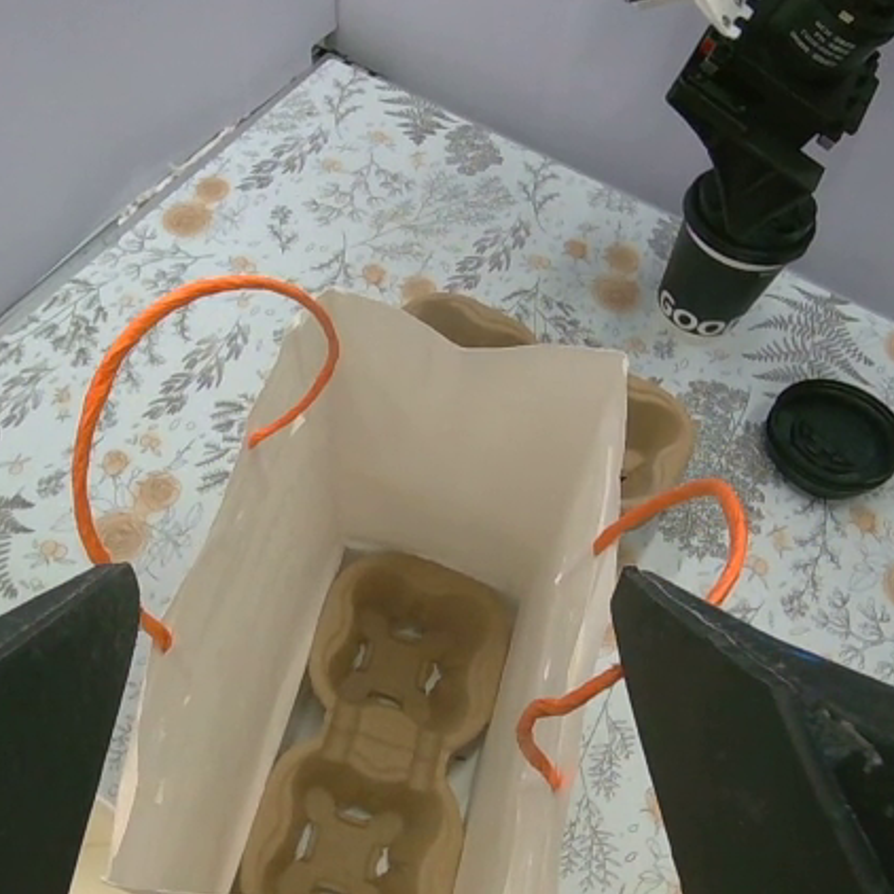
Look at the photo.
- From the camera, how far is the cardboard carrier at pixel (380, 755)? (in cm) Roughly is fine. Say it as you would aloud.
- Forty-three centimetres.
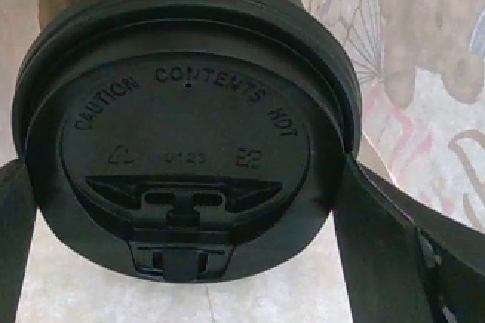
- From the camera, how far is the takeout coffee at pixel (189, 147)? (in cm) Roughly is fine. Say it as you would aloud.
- Thirteen centimetres.
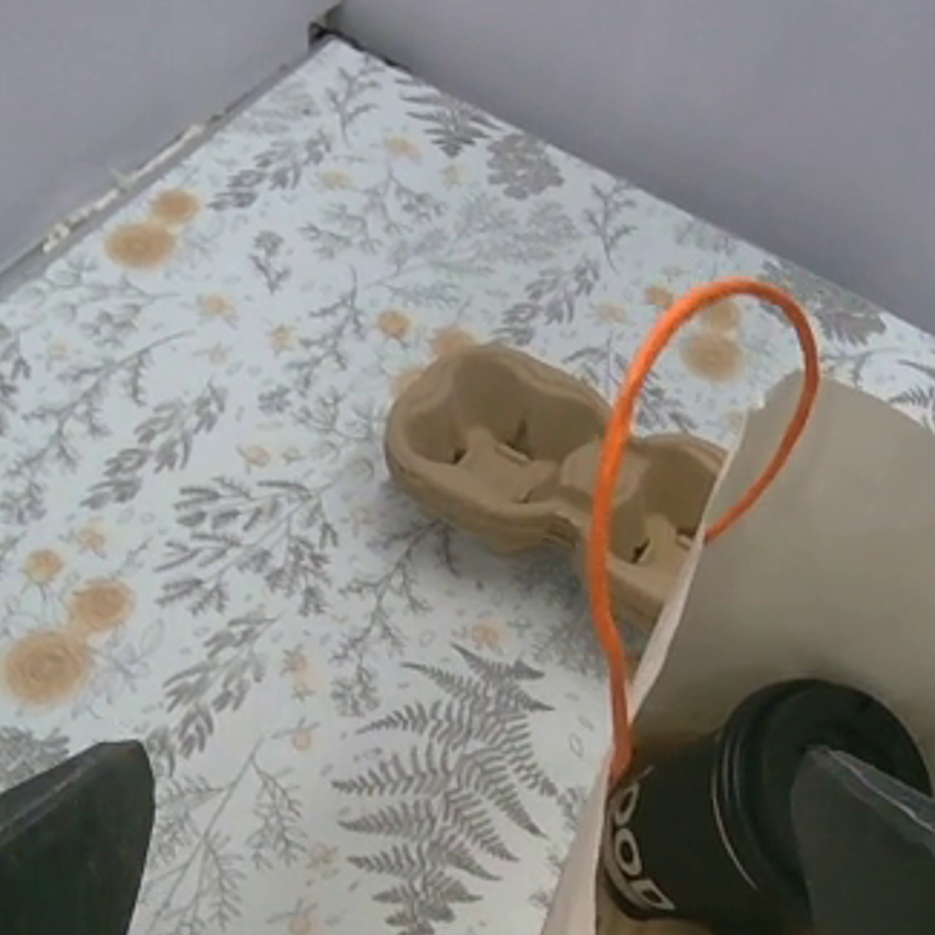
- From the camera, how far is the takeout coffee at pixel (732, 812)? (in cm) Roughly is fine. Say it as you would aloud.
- Thirty-nine centimetres.
